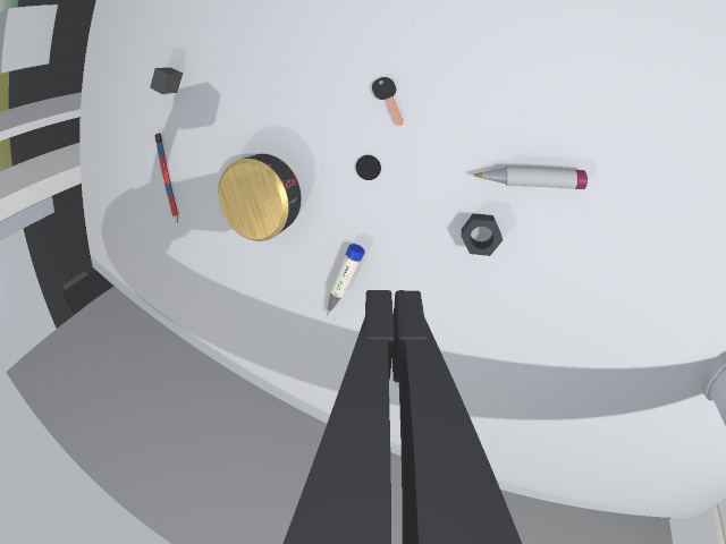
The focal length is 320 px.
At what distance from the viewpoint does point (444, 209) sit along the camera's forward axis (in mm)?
274

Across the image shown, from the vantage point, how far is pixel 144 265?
452mm

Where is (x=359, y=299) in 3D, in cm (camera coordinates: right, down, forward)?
(-0.4, 3.0, 34.9)

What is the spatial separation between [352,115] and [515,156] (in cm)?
14.4

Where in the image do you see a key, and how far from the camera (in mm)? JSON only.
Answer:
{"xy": [387, 94], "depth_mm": 237}

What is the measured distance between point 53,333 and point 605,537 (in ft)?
4.801

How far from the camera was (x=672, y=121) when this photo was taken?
0.163m

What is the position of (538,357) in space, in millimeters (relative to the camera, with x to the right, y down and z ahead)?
(198, 97, 316)

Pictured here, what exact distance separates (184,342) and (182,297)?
0.224 metres

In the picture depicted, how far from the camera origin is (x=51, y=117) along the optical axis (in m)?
0.651

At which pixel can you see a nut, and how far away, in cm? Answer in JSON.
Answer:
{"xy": [481, 245], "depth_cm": 27.0}

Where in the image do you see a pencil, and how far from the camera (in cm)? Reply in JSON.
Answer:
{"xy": [166, 176], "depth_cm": 34.1}

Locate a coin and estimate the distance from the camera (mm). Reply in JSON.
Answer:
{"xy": [368, 167], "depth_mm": 274}

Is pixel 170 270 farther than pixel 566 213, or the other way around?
pixel 170 270

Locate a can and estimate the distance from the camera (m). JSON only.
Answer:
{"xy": [259, 196], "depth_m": 0.283}

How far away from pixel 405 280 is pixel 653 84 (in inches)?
12.20

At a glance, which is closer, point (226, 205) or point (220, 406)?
point (226, 205)

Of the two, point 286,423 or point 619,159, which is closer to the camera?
point 619,159

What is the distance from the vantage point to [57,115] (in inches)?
26.38

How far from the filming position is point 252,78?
26.2 cm

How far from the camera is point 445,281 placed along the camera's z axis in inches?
12.11

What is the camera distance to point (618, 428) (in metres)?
0.329

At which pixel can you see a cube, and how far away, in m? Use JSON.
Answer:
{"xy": [166, 81], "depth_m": 0.260}
